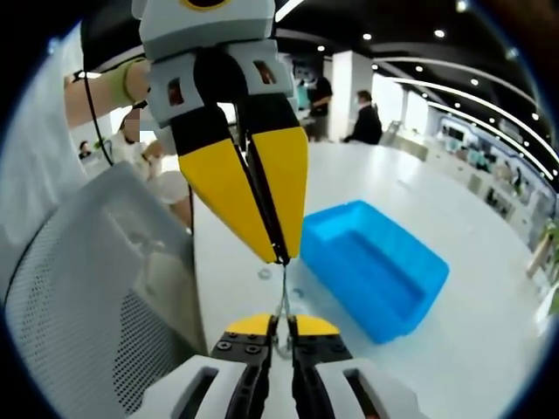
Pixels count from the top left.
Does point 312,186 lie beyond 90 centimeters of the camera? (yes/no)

No

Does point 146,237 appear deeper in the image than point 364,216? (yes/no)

No

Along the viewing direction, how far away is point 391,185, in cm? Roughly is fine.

46

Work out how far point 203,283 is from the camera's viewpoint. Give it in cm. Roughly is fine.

20

